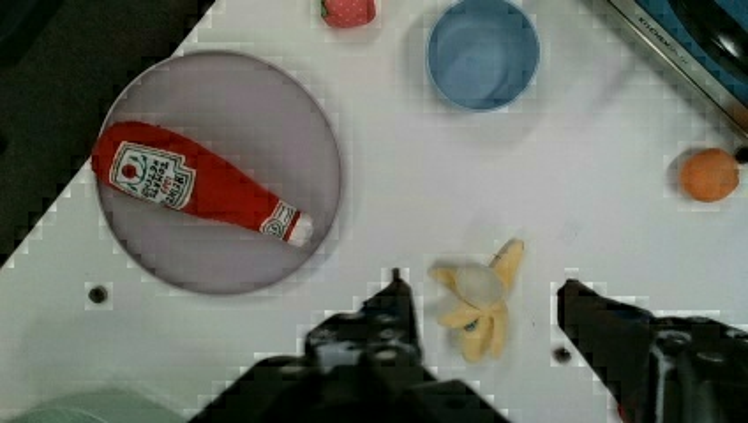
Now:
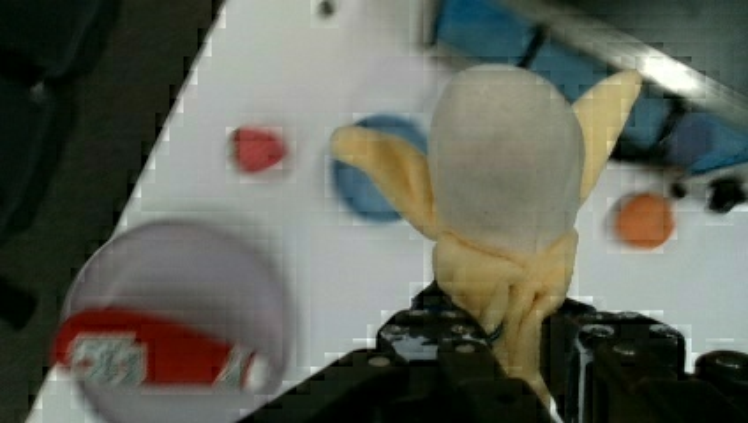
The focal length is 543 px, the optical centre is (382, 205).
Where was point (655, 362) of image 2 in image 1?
on the gripper
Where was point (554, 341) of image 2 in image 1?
on the gripper
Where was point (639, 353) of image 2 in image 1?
on the gripper
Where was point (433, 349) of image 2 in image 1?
on the gripper
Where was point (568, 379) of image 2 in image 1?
on the gripper
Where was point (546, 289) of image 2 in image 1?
moved
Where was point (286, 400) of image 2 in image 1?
on the gripper
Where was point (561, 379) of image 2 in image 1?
on the gripper
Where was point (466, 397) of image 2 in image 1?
on the gripper
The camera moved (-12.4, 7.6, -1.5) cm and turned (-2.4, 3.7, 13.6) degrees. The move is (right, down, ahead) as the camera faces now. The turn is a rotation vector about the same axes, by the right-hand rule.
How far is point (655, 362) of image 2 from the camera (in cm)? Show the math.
Same point in image 1: it moves with the camera, so can't triangulate
Depth ≈ 10.9 cm
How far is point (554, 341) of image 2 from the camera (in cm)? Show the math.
Same point in image 1: it moves with the camera, so can't triangulate
Depth ≈ 15.1 cm
